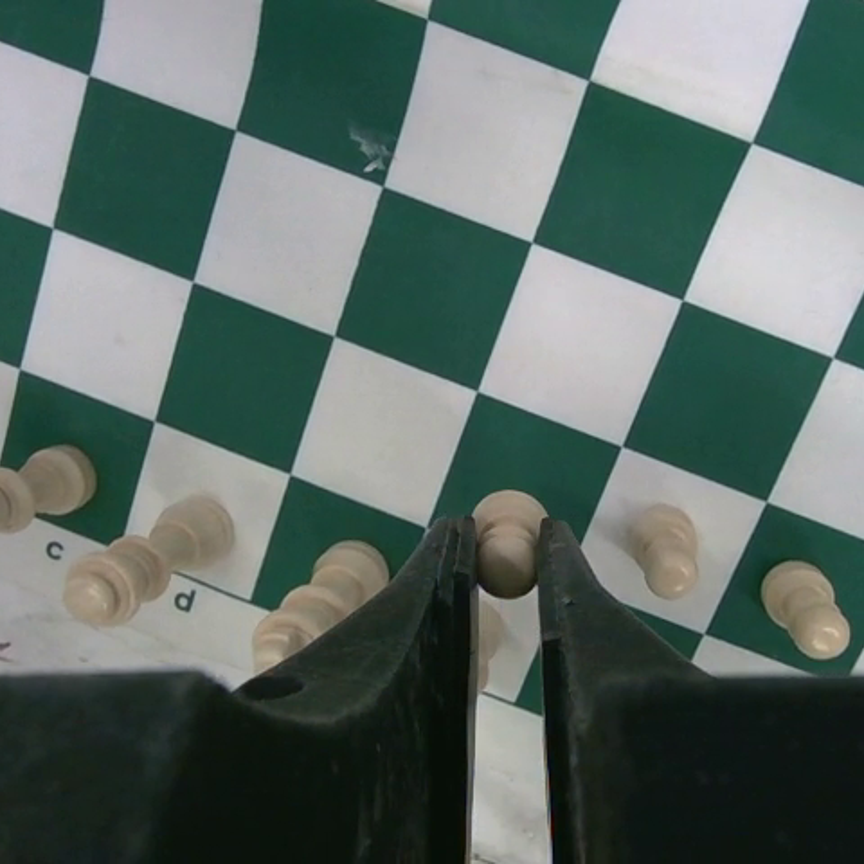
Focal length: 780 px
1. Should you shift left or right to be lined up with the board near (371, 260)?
left
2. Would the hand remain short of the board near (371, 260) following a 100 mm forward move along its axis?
nope
